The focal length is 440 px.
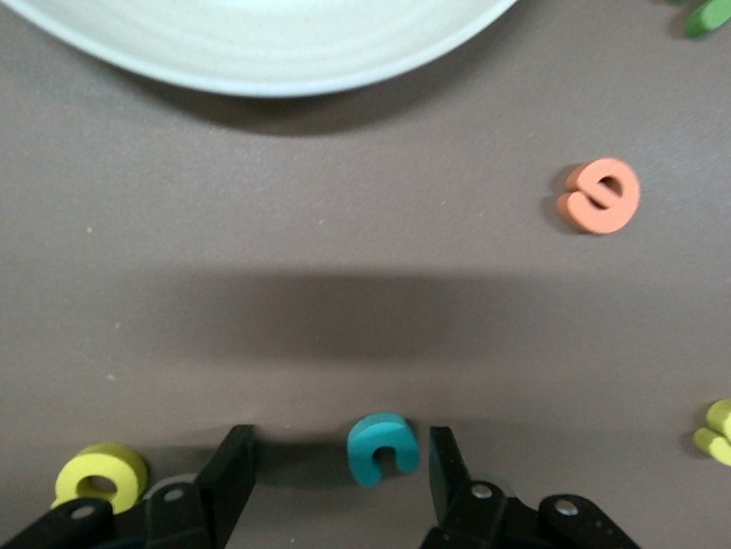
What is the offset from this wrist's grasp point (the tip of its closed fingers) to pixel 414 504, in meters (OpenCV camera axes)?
(0.027, 0.023, 0.003)

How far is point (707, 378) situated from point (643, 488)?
0.052 metres

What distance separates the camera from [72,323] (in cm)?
14.2

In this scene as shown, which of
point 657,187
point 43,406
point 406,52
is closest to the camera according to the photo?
point 406,52

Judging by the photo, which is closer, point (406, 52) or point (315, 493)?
point (406, 52)

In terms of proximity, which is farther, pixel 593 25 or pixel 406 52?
pixel 593 25

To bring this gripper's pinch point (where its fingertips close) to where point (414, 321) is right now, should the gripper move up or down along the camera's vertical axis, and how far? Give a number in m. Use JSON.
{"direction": "up", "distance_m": 0.047}

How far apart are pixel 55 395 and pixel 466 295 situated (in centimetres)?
14.3

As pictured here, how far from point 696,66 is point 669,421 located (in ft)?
0.448

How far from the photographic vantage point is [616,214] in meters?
0.155

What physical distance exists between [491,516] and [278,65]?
132 millimetres

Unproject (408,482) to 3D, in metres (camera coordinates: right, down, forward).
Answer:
(0.015, 0.076, 0.166)

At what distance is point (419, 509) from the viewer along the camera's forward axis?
0.168 m

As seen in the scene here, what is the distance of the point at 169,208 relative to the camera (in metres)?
0.142

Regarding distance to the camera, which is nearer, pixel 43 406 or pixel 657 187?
pixel 43 406

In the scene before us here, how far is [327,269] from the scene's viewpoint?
152 mm

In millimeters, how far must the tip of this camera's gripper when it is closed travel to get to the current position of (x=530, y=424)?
73

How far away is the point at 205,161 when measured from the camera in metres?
0.142

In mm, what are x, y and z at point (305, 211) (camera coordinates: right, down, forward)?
(-21, -23, 148)

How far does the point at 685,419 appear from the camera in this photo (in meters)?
0.179

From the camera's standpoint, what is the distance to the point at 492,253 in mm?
159

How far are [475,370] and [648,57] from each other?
0.129 metres

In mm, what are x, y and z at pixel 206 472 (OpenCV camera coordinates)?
(-46, 54, 124)

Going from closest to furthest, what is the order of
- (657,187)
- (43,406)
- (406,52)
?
(406,52) → (43,406) → (657,187)

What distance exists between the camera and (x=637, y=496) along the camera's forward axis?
0.181m

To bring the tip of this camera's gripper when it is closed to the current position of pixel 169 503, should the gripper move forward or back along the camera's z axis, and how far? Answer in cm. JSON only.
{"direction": "back", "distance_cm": 5.6}

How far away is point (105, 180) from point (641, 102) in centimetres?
18.7
